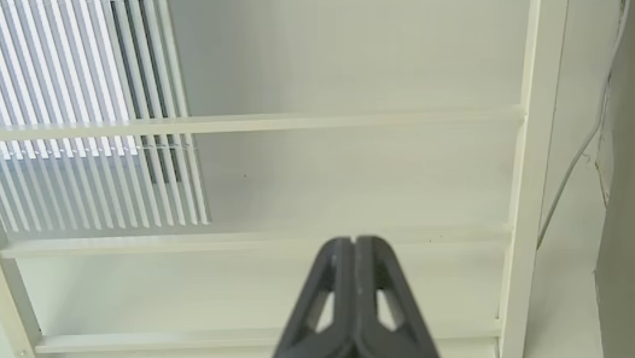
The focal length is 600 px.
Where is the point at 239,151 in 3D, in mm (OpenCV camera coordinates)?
(-143, -49, 1110)

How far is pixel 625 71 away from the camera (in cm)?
90.0

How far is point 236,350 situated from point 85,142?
447 millimetres

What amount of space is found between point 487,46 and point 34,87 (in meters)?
0.74

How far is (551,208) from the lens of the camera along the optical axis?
1.05m

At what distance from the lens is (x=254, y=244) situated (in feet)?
3.05

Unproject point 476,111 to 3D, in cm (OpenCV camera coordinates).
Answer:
(22.3, -9.2, 82.0)

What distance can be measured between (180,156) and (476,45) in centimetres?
54.1

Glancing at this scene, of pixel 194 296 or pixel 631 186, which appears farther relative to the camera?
pixel 194 296

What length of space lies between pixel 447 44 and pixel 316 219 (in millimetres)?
401

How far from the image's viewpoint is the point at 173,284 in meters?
1.09

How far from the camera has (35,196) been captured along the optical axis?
1.05 meters

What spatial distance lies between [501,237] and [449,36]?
360 mm

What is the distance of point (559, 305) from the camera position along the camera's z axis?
1.04 metres

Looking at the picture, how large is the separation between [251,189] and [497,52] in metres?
0.52

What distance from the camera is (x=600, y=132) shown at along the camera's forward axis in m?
1.03

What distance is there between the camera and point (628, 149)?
0.90 m

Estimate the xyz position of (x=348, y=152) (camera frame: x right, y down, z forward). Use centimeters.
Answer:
(6.0, -4.7, 110.8)

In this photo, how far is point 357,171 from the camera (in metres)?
1.11
